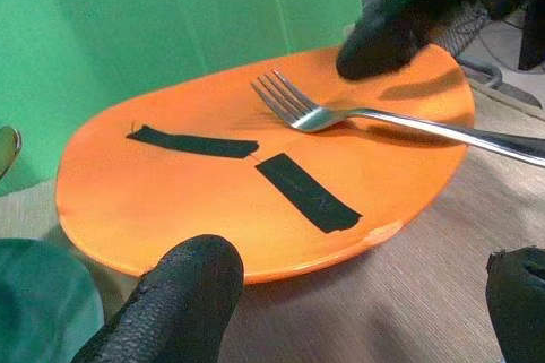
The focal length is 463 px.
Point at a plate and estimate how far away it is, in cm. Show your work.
Position in the image: (184, 197)
Endpoints: (62, 224), (473, 118)
Size in the image = √((473 − 62)² + (224 − 118)²) = 424 px
True size ≈ 18.9 cm
Depth = focal length × true size / size in the image = 463 × 18.9 / 424 = 20.6 cm
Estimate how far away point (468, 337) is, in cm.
20.6
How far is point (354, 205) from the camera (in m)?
0.19
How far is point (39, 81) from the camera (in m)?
0.33
